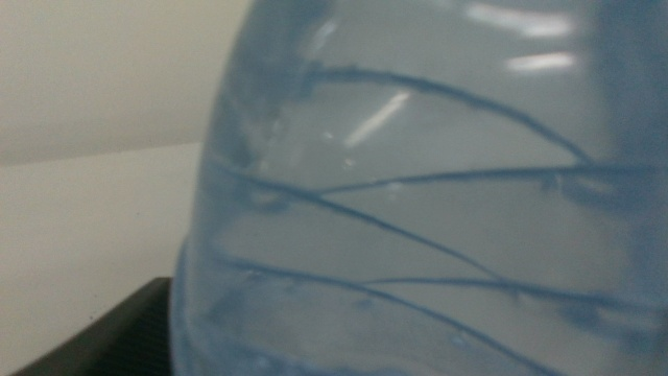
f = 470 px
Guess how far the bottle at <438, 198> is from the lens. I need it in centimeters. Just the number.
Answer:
27.5
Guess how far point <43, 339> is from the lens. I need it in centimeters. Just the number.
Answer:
17.5
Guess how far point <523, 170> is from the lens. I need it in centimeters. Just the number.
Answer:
29.5
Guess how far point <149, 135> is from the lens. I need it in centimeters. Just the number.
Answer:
31.8
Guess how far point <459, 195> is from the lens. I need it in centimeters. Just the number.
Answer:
28.0
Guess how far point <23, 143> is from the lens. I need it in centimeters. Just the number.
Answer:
29.4
